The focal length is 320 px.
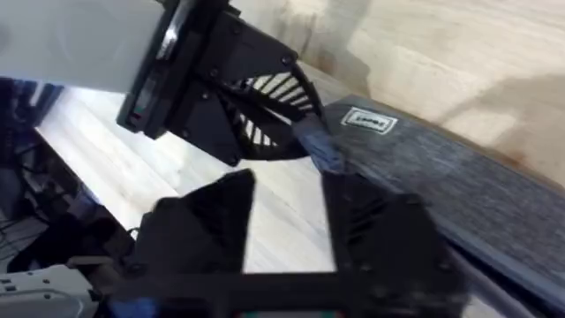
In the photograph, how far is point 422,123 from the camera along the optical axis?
26.2 centimetres

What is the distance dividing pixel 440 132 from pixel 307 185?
14.0 cm

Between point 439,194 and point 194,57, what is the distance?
6.62 inches

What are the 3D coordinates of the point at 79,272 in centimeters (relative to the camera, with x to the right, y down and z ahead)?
(-20.7, 11.9, 32.3)

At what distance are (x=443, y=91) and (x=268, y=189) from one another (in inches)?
7.74

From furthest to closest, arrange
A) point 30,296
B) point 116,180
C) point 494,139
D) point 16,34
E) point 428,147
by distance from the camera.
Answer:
point 116,180, point 30,296, point 494,139, point 428,147, point 16,34

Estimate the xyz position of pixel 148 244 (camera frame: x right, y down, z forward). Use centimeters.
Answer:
(-5.2, 3.4, 12.2)

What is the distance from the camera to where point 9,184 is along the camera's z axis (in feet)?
8.60

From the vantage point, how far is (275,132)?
224 millimetres

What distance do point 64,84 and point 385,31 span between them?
233 millimetres

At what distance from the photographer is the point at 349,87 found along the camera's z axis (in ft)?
0.96

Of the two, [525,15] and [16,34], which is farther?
[525,15]

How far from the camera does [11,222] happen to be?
2550mm

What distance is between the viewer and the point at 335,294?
99 millimetres

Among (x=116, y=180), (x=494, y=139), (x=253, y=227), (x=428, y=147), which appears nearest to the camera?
(x=428, y=147)

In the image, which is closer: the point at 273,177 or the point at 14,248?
the point at 273,177

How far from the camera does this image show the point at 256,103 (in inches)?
8.49

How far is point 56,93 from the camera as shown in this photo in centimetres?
60.5

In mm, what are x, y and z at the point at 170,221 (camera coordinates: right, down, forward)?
(-48, 28, 135)

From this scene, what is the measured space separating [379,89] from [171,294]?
23.5cm

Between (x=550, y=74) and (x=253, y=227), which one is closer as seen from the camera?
(x=550, y=74)

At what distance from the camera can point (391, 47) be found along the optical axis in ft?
0.88

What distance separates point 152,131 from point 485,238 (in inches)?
8.10
